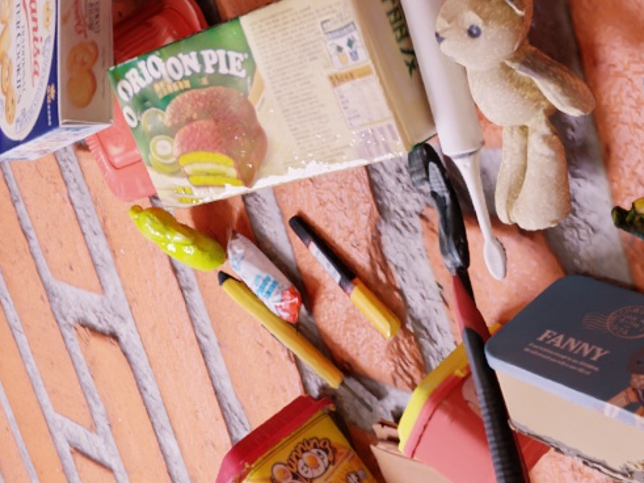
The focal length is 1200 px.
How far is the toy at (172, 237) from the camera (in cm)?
102.2
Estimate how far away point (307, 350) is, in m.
0.977
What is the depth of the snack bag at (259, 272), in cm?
98.2
